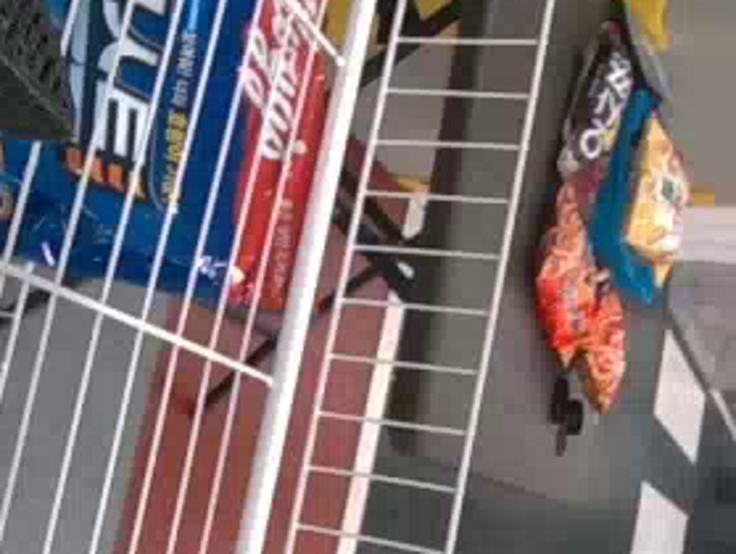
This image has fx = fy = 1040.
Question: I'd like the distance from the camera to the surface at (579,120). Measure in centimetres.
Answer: roughly 142.9 centimetres

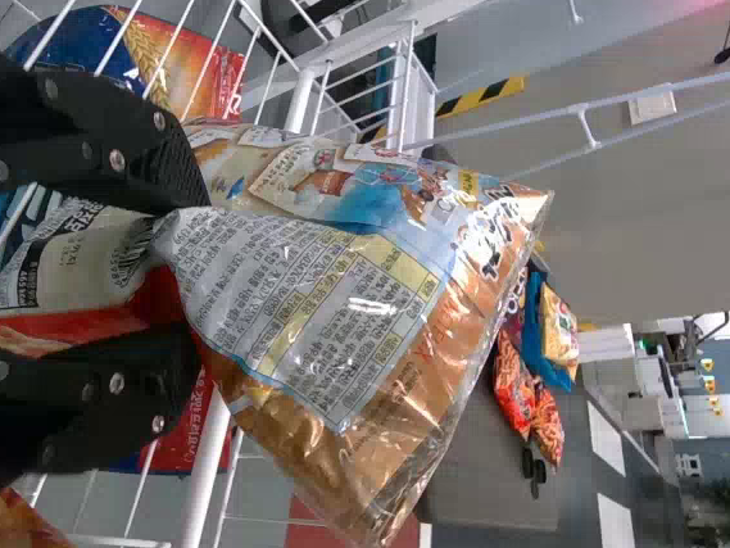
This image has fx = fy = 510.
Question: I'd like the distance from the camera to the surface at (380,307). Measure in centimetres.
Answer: roughly 12.5 centimetres

